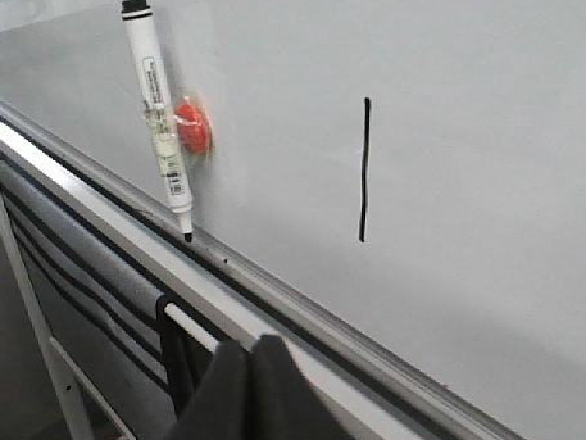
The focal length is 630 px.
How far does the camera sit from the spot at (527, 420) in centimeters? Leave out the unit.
25
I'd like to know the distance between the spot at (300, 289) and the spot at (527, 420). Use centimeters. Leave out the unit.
13
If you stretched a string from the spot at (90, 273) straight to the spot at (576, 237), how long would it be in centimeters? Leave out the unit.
51
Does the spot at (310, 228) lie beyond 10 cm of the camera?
yes
